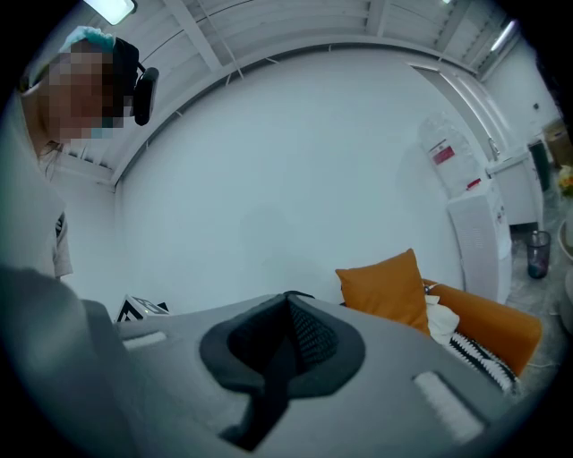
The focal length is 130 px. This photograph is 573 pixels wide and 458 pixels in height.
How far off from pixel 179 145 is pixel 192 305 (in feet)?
4.517

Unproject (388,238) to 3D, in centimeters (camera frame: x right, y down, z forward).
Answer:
(55.8, 5.5, 63.0)

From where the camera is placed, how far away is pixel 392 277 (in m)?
0.481

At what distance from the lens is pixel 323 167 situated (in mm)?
720

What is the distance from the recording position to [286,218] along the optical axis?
73.4cm

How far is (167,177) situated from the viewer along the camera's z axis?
0.921 m

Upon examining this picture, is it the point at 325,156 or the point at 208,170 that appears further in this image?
the point at 208,170

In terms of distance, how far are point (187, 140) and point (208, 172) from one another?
1.664 feet

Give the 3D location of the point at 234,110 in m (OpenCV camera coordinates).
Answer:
(-0.427, -0.980, 0.866)

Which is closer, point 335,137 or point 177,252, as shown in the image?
point 335,137

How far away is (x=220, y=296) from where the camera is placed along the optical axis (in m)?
0.762

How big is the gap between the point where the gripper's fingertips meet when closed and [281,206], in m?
0.661

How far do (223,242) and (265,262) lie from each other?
293 mm

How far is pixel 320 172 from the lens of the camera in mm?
721

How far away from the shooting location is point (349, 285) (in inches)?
21.93

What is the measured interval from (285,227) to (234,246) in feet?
1.071

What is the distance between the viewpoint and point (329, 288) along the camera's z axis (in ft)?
2.188

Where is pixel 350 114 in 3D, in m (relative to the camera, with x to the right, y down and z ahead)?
(0.449, -0.786, 0.715)

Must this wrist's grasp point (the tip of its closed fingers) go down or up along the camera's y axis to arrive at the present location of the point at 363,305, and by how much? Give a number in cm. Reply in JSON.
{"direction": "down", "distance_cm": 27.6}

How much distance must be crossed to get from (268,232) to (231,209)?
0.903 feet

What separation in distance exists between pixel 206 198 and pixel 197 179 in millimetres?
192

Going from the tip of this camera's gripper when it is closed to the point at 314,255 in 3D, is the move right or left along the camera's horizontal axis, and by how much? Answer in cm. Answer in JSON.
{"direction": "right", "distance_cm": 16.1}

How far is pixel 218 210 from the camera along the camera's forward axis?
806 millimetres

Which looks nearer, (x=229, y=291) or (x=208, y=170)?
(x=229, y=291)

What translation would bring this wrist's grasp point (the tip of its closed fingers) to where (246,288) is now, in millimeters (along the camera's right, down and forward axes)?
(-223, 303, 633)
